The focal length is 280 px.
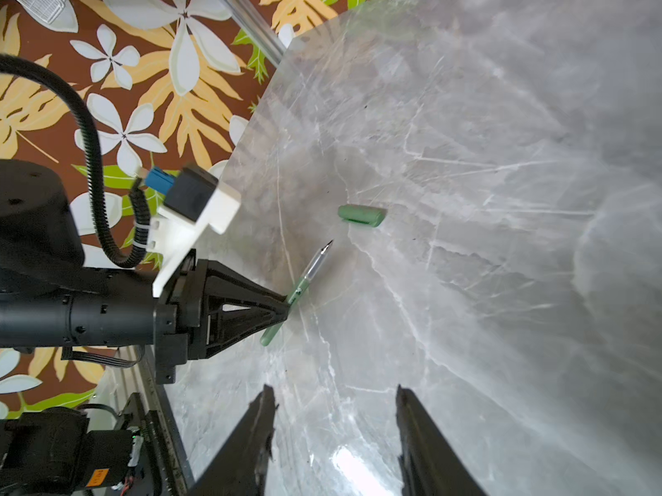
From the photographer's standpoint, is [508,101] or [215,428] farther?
[215,428]

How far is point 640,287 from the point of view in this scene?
0.152 meters

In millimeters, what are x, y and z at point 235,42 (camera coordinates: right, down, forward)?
(-227, -458, 662)

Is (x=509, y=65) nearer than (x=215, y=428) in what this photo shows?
Yes

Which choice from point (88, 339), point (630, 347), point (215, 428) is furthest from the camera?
point (215, 428)

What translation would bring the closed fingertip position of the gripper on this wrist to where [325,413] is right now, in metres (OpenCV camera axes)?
(-0.004, 0.086, 0.151)

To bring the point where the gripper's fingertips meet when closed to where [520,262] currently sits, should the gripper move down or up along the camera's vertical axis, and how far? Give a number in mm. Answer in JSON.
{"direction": "up", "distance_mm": 41}

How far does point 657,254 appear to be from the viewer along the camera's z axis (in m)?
0.152

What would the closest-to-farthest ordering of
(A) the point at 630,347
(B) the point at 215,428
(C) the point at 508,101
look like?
(A) the point at 630,347 < (C) the point at 508,101 < (B) the point at 215,428

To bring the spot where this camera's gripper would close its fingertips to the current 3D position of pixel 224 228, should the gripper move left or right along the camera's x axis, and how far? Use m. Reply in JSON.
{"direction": "left", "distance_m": 0.078}

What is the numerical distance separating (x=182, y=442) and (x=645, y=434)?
0.437 meters

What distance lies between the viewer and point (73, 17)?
1.587 feet

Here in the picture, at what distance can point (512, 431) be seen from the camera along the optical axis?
164mm

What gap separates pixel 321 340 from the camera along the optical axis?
0.915 feet

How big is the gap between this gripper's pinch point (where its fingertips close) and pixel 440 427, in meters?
0.134

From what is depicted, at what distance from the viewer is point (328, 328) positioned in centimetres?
27.8

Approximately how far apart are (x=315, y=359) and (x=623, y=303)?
22.7cm

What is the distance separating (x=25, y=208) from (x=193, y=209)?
0.273 ft

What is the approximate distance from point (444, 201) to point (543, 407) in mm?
153

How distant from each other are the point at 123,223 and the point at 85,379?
33.2 centimetres

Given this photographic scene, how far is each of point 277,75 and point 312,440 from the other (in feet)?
2.200

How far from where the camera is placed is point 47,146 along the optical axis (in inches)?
19.54

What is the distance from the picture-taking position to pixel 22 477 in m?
0.297

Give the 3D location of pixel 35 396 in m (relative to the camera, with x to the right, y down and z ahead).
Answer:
(-0.593, 0.279, 0.560)

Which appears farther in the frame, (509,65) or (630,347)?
(509,65)

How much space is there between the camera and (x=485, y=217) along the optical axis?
0.219m

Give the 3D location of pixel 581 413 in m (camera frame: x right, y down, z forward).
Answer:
(0.134, 0.083, 0.149)
